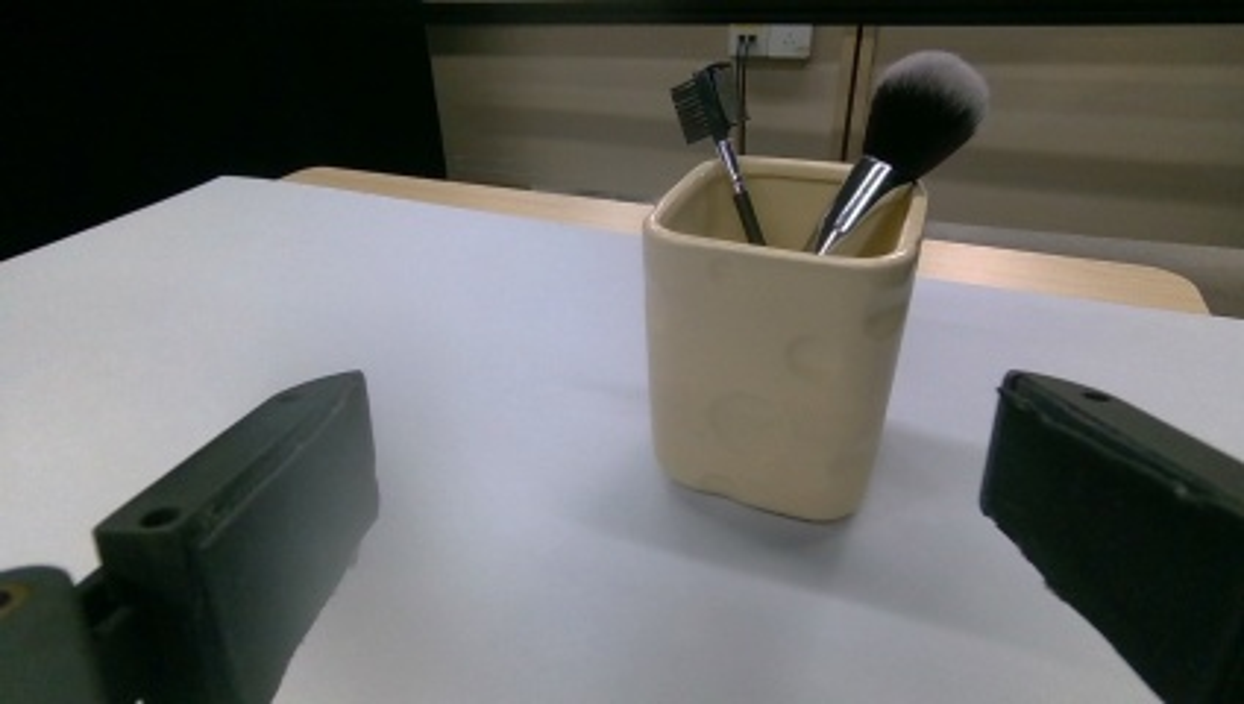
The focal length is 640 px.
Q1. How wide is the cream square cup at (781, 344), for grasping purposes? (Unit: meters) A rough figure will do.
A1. I'd say 0.08 meters.

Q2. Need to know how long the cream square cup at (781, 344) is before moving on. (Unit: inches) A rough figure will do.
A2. Best guess, 5 inches.

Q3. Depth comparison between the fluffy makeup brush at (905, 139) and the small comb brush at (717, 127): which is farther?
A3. The more distant is the small comb brush.

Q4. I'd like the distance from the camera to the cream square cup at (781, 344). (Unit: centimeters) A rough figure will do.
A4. 19 centimeters or so.

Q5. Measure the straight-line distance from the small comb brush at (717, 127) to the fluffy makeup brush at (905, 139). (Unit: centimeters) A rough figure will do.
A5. I'd say 7 centimeters.

